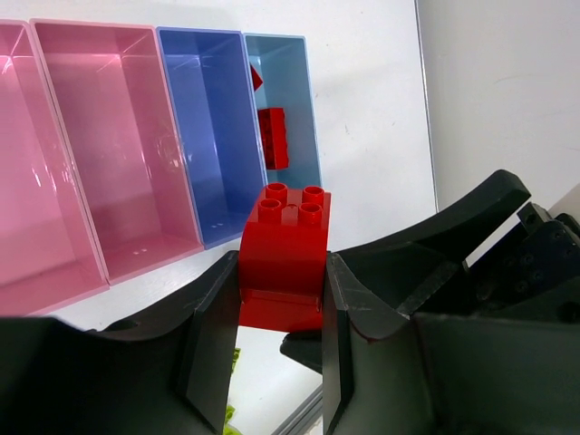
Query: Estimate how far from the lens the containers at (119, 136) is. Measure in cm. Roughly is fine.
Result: 30
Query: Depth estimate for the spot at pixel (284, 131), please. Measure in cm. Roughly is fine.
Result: 38
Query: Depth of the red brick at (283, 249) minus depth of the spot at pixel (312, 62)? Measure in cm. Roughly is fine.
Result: -31
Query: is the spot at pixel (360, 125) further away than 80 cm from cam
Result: no
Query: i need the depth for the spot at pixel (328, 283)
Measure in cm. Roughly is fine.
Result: 11
